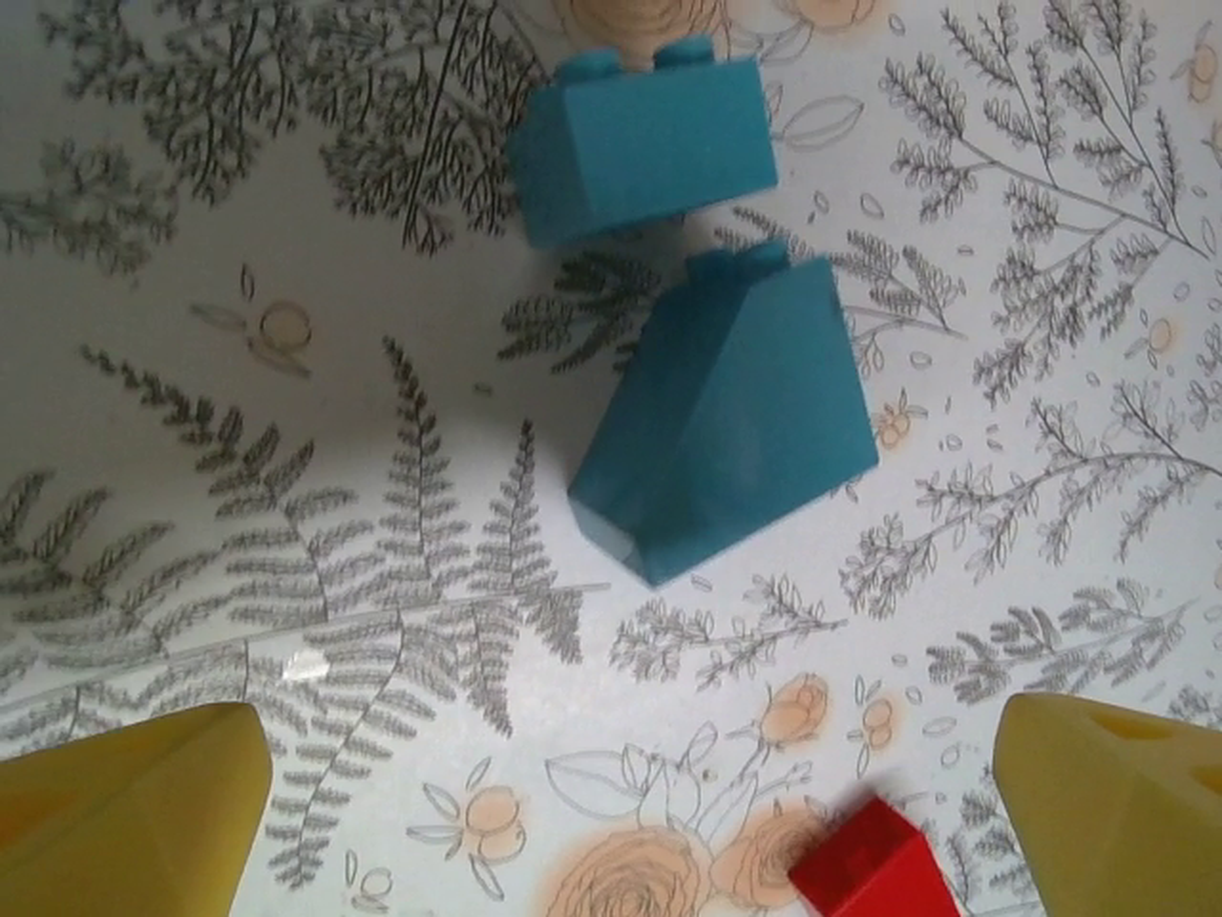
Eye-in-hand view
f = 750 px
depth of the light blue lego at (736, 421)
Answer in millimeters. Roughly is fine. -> Looking through the camera, the light blue lego at (736, 421) is about 118 millimeters away.
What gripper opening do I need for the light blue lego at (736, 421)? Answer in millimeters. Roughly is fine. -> The span of the light blue lego at (736, 421) from edge to edge is 55 millimeters.
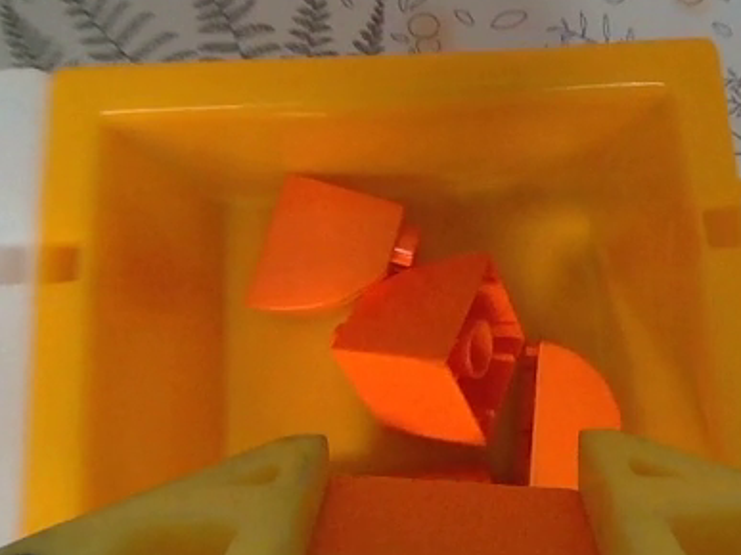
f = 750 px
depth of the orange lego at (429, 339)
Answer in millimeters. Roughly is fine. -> Looking through the camera, the orange lego at (429, 339) is about 157 millimeters away.
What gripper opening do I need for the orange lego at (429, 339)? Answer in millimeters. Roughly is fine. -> The span of the orange lego at (429, 339) from edge to edge is 40 millimeters.
